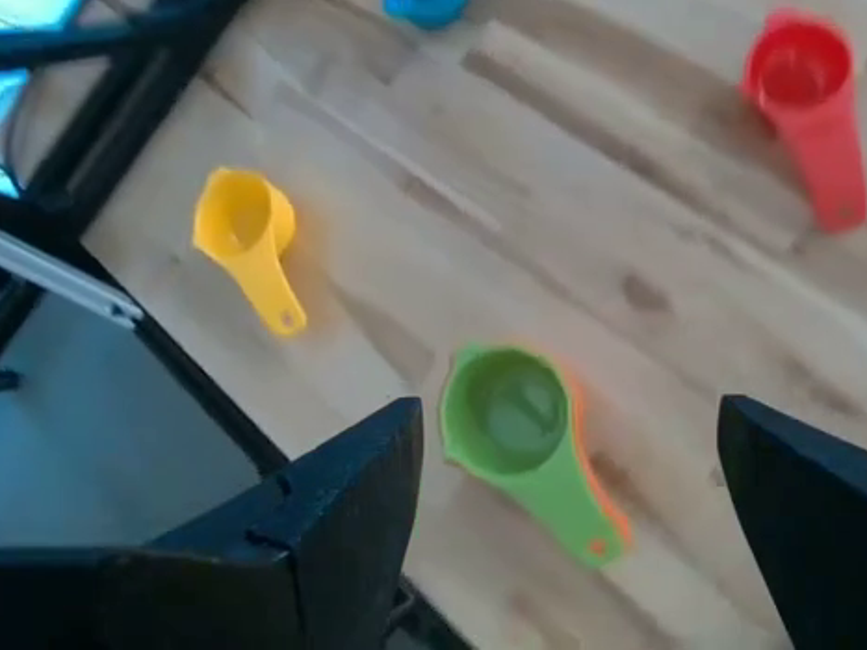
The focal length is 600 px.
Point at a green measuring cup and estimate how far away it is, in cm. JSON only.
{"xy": [511, 411], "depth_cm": 39.7}
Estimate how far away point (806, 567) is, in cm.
7.9
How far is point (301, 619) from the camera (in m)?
0.061
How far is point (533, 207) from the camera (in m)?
0.428
